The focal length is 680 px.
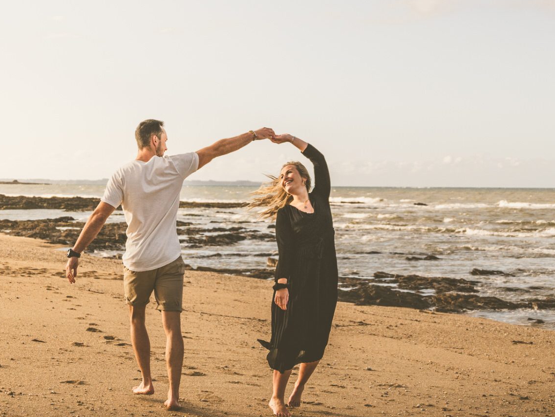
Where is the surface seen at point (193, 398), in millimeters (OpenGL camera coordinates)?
(-604, -1372, -5033)

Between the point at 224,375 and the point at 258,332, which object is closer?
the point at 224,375

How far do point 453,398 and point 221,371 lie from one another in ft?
6.59

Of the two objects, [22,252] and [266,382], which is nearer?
[266,382]

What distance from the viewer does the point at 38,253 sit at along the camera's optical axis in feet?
56.5

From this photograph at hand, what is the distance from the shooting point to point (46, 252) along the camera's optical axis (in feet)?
57.6

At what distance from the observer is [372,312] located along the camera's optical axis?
37.1 feet

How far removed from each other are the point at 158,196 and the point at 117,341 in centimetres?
290

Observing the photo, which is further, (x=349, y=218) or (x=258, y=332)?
(x=349, y=218)

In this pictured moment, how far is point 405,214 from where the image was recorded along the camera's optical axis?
155ft

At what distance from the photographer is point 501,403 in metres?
5.52

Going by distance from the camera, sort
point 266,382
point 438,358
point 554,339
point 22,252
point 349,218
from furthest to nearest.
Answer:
1. point 349,218
2. point 22,252
3. point 554,339
4. point 438,358
5. point 266,382

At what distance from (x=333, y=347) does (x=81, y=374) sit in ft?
10.6

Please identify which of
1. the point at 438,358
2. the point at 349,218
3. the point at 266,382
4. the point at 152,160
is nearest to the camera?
the point at 152,160

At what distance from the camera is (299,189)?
15.6 feet

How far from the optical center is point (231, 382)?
5724 mm

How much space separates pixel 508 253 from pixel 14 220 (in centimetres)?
2112

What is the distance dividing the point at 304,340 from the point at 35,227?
23.9 metres

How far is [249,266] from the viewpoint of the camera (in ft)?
60.3

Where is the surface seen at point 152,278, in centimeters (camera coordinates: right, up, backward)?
(-83, -47, -462)

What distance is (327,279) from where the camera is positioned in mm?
4716

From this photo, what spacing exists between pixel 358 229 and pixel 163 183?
28.8 m

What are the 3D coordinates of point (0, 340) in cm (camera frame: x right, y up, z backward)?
(-251, -120, -639)
